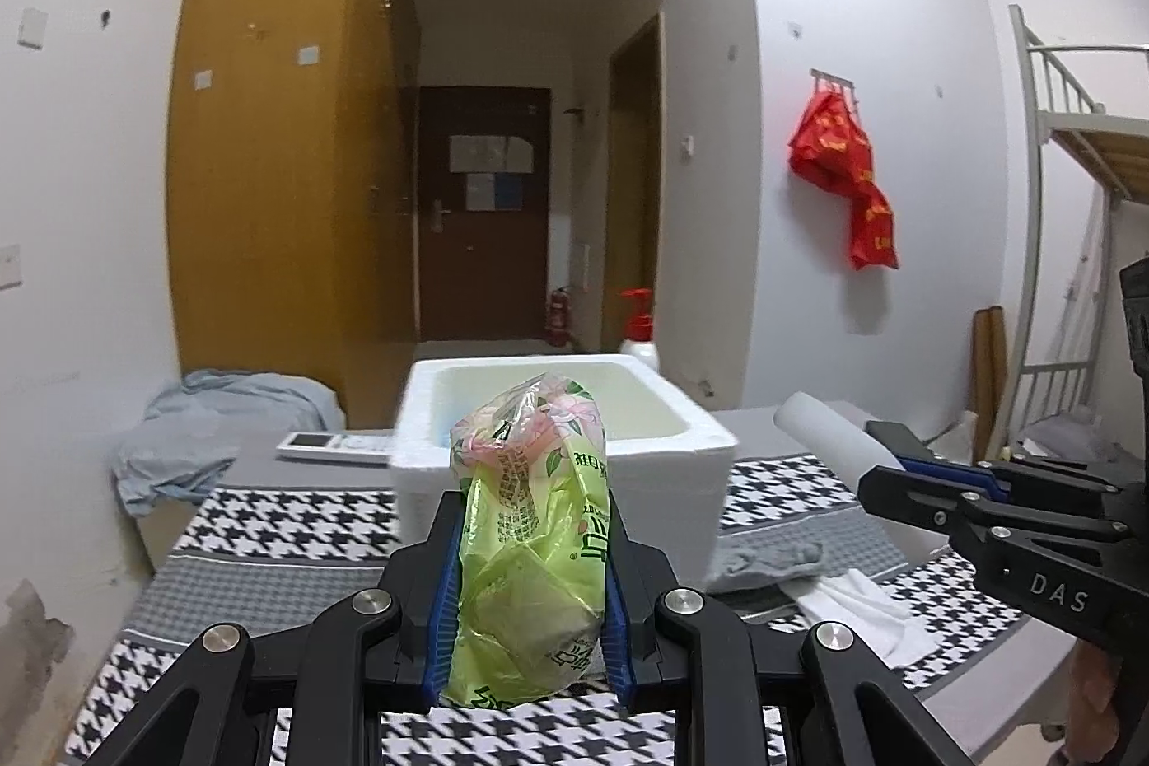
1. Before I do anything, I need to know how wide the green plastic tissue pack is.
30 millimetres
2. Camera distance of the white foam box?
243 millimetres
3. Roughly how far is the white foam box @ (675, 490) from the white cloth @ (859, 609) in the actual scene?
225 millimetres
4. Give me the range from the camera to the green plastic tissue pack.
95 millimetres
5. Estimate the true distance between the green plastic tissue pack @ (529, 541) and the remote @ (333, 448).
515 millimetres
